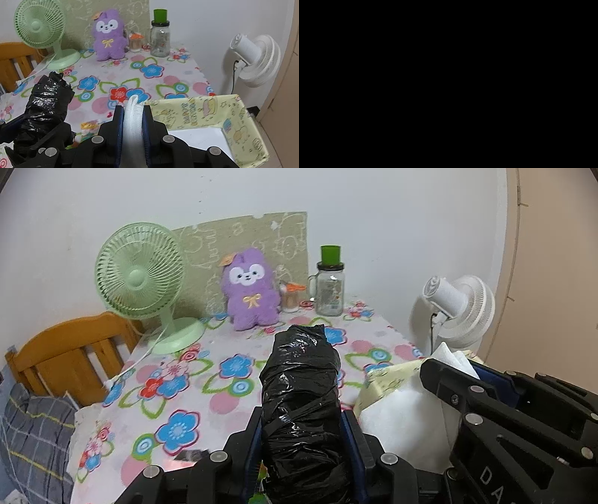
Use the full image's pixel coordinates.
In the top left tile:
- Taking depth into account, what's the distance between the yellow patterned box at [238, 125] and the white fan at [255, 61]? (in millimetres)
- Roughly 530 millimetres.
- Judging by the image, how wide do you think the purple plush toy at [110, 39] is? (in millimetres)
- Roughly 125 millimetres.
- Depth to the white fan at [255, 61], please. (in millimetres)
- Roughly 542 millimetres.
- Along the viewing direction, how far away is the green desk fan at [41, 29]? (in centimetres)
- Roughly 45.1 centimetres.
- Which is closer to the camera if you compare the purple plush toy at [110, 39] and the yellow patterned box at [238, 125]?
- The yellow patterned box.
